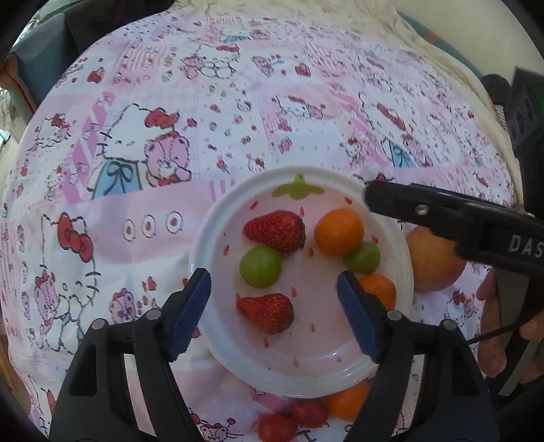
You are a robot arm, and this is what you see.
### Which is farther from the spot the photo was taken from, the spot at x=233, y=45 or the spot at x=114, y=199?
the spot at x=233, y=45

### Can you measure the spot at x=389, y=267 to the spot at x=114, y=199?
10 inches

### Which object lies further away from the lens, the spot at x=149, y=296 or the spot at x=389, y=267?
the spot at x=389, y=267

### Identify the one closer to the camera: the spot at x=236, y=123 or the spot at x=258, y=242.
the spot at x=258, y=242

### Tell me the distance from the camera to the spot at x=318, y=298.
7 inches

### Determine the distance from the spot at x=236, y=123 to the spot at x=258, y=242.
5 inches

